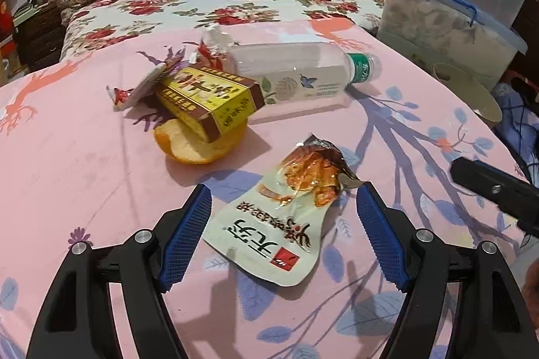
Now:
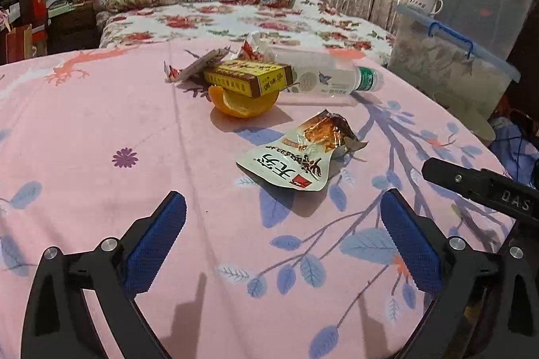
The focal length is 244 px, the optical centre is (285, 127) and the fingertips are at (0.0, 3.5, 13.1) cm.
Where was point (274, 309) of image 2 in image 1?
out of view
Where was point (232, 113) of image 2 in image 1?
[189, 162]
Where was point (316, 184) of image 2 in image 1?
[305, 260]
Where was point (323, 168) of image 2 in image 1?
[313, 236]
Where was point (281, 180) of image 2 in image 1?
[260, 261]
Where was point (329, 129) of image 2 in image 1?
[318, 168]
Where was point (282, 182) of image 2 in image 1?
[262, 266]
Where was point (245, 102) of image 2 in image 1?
[202, 146]
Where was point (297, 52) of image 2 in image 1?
[269, 46]
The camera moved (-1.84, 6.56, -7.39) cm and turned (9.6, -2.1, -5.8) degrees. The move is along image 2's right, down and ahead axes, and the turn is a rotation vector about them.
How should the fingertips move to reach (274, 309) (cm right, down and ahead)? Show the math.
Match in image 1: out of view, so can't triangulate
Estimated depth ≈ 12.2 cm
Right of the camera ≈ -0.7 cm
Down from the camera ≈ 11.4 cm
From the fingertips = (right, down, depth) - fingertips = (-0.7, 11.4, 12.2) - (0.0, 3.5, 13.1) = (-0.7, 7.9, -0.9) cm
Would the fingertips close on that exact spot? no
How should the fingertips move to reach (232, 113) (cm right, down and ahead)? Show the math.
Match in image 1: (189, 162)
Lens distortion: small
Corrected for the turn = (189, 162) rotated by (-9.6, 2.1, 5.8) degrees = (191, 194)
Disparity in y = 194 - 113 = 81 px
Pixels from centre = 194 - 127 = 67 px
Depth = (focal length * move down - pixels from centre * move ahead) / disparity = (244 * 6.56 - 67 * (-7.39)) / 81 = (1600.64 - (-495.13)) / 81 = 2095.77 / 81 = 25.9 cm
Right of the camera = (x - centre x) * depth / focal length = (232 - 285) * 25.9 / 244 = -5.6 cm
Down from the camera = (y - centre y) * depth / focal length = (113 - 127) * 25.9 / 244 = -1.5 cm
From the fingertips = (right, down, depth) - fingertips = (-5.6, -1.5, 25.9) - (0.0, 3.5, 13.1) = (-5.6, -5.0, 12.8) cm
Would the fingertips close on that exact spot? no
